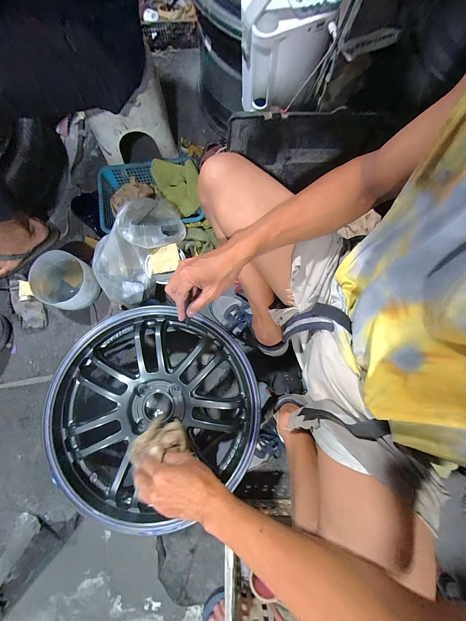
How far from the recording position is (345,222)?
0.361m

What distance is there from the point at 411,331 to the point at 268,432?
42.5 centimetres

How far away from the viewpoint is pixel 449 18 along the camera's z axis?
335 mm

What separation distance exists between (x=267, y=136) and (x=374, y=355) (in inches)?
17.69

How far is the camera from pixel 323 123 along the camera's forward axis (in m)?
0.425

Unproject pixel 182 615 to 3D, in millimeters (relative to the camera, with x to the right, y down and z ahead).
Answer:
(-130, 780, 567)

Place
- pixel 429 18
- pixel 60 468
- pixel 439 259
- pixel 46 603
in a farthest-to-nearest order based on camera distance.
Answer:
pixel 46 603 > pixel 60 468 > pixel 429 18 > pixel 439 259

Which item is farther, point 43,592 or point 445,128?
point 43,592

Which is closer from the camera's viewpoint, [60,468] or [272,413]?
[60,468]

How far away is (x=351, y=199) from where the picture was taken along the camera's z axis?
32.8cm

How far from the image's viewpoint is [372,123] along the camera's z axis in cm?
44.4

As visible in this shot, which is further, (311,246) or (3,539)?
(3,539)

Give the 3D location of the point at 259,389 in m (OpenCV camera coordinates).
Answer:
(0.081, 0.236, 0.665)

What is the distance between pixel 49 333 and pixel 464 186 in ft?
2.957

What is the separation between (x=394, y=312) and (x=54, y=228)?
90.9 cm

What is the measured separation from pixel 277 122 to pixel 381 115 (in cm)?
21.0

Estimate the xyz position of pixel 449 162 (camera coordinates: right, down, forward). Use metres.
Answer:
(0.199, -0.136, 0.204)

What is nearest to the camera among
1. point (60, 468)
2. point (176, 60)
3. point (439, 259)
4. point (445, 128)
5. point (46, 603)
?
point (445, 128)

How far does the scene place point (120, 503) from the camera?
0.444m

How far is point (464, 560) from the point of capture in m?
0.613

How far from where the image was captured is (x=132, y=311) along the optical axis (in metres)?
0.483

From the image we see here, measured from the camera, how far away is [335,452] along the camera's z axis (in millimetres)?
362

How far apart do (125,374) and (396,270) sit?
51.0 cm
